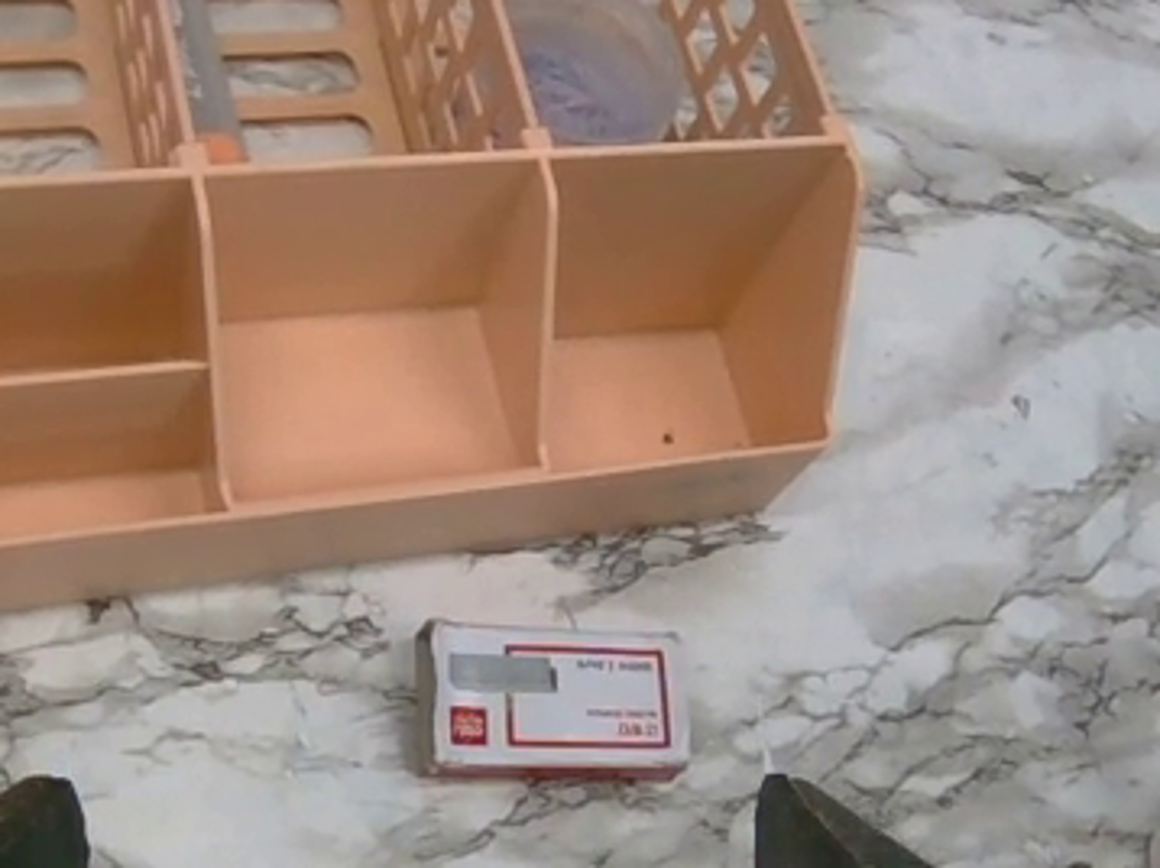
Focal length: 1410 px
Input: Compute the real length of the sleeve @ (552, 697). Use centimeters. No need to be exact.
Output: 7
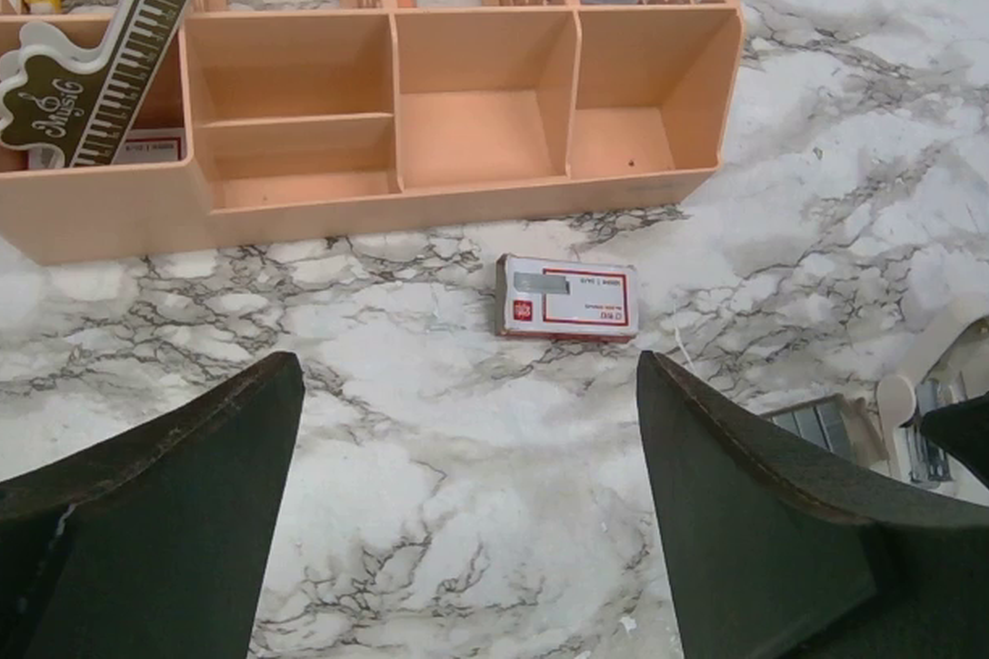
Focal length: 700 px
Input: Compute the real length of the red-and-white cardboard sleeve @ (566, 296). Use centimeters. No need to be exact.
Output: 7
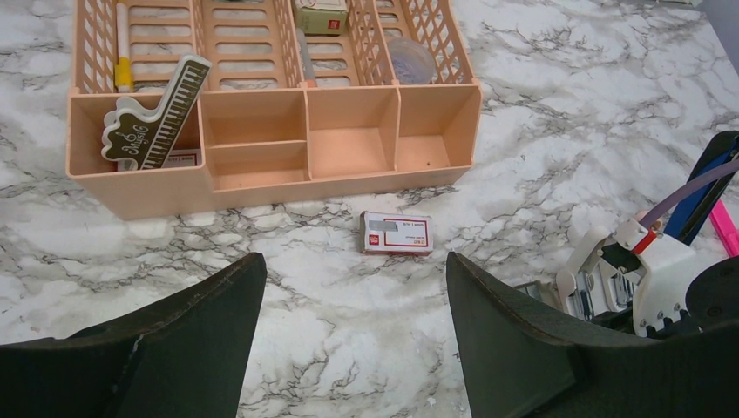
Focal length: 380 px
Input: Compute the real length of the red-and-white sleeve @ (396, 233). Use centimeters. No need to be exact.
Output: 7
